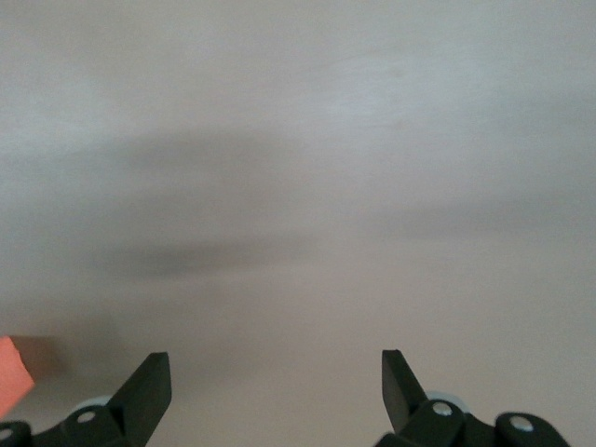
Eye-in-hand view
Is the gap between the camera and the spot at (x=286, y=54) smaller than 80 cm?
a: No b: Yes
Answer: b: Yes
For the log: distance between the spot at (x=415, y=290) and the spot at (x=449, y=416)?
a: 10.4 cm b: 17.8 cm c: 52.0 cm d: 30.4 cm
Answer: d: 30.4 cm
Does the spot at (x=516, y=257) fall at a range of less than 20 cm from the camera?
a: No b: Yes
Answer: a: No
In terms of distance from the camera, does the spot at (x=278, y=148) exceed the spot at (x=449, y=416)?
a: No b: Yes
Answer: b: Yes
